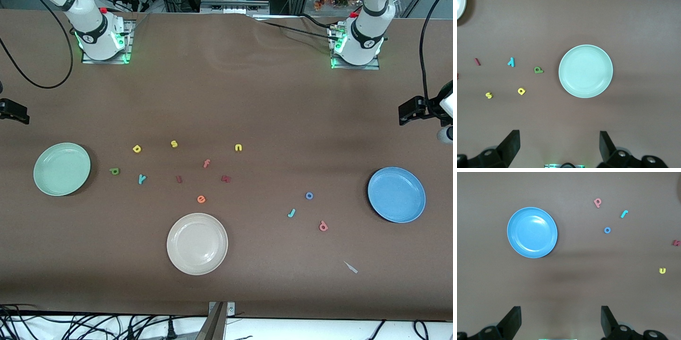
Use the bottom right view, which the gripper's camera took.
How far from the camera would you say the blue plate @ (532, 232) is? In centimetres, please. 54.7 cm
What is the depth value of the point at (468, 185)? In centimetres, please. 51.0 cm
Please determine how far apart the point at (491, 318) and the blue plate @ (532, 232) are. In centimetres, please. 47.4 cm
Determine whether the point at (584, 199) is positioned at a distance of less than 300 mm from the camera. no
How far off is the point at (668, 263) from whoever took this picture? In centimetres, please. 57.8 cm
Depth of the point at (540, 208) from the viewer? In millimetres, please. 528 mm
